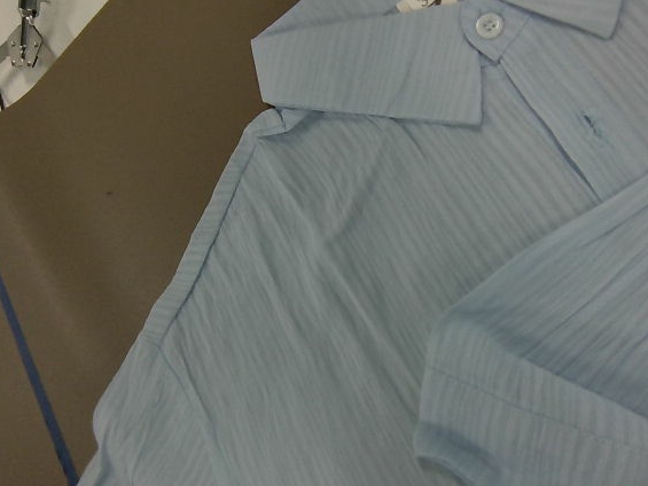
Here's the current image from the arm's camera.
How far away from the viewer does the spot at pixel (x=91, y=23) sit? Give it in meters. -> ~0.371 m
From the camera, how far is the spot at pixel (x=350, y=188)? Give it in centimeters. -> ~27.2 cm
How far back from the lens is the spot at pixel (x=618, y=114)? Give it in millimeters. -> ~220 mm
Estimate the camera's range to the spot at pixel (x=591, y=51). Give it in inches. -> ~8.9 in
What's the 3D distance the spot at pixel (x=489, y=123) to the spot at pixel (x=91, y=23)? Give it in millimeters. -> ~287 mm
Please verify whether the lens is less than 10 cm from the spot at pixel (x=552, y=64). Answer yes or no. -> No
